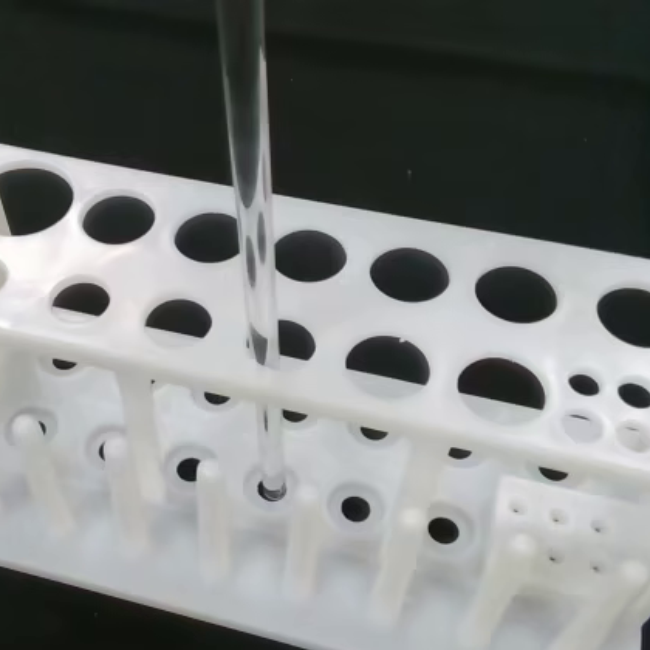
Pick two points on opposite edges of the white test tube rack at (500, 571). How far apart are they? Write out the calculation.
True size ≈ 13.1 cm
Edges: (248, 630), (329, 206)
Apparent size = √((329 - 248)² + (630 - 206)²) = 432 px
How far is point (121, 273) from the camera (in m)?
0.264
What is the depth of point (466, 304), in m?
0.253
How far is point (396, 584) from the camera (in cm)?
26.7
